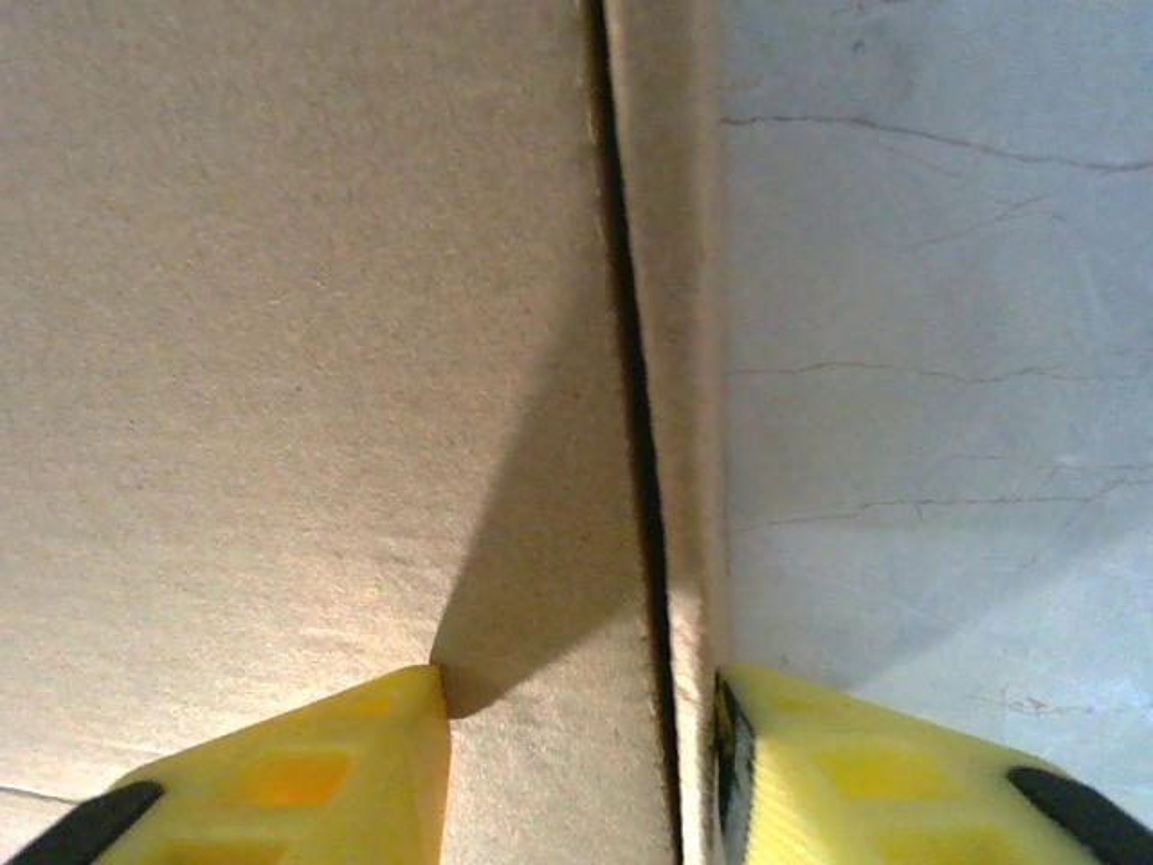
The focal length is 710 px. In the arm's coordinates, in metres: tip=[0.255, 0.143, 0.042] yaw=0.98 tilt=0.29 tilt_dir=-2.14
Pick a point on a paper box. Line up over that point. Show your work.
Paper box: pixel (525, 595)
Spot straight below the gripper: (583, 692)
Offset right in the image ≈ -0.008 m
Offset up in the image ≈ 0.014 m
Image right, in the arm's axes = (cos(yaw), sin(yaw)) = (cos(0.98), sin(0.98)) = (0.557, 0.830)
Image up, in the arm's axes = (-sin(yaw), cos(yaw)) = (-0.830, 0.557)
Move = offset right × image right + offset up × image up = -0.008 × (0.557, 0.830) + 0.014 × (-0.830, 0.557) = (-0.016, 0.001) m
Goal = tip + move = (0.255, 0.143) + (-0.016, 0.001) = (0.239, 0.144) m
Distance to move = √((-0.016)² + 0.001²) = 0.016 m
Lined up before moving (within 0.02 m)? 0.016 < 0.02, so yes
